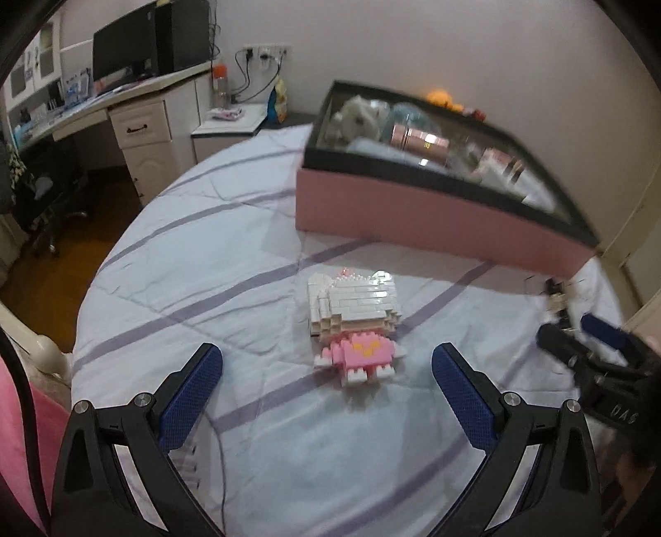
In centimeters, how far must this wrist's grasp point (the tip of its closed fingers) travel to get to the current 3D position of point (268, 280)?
4.3

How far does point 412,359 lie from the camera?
11.3cm

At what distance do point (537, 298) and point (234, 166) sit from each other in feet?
0.898

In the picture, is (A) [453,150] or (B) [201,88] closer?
(A) [453,150]

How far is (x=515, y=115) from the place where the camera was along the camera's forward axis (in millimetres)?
920

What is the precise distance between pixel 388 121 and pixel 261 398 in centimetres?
25.0

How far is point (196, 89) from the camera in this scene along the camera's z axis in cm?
77.4

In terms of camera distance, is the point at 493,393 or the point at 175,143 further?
the point at 175,143

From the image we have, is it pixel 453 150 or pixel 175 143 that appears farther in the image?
pixel 175 143

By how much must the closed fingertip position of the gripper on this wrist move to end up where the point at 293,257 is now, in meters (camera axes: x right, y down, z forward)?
(-0.018, -0.043, 0.014)

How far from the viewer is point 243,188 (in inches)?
7.03

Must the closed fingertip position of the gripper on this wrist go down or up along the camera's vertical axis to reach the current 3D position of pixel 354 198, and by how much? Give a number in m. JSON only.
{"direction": "up", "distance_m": 0.076}

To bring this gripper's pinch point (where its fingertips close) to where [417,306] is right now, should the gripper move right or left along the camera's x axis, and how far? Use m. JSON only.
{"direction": "right", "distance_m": 0.051}

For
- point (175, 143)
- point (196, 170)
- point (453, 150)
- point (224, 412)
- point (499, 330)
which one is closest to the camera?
point (224, 412)

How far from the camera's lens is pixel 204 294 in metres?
0.122

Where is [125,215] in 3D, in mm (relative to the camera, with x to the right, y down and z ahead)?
(-1165, -330, 1122)

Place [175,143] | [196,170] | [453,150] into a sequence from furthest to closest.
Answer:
1. [175,143]
2. [453,150]
3. [196,170]

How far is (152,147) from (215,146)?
279 mm

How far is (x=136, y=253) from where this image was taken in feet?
0.432

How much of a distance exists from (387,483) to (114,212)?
5.743ft

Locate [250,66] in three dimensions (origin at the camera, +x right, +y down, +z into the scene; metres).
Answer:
(-0.364, -1.002, 0.898)

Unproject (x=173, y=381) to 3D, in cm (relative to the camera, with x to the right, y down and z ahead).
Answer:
(-5.4, 3.9, 7.3)

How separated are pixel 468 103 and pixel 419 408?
146.7cm

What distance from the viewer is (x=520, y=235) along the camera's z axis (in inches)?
5.51

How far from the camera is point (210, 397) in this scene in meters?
0.092

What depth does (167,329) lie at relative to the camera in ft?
0.350
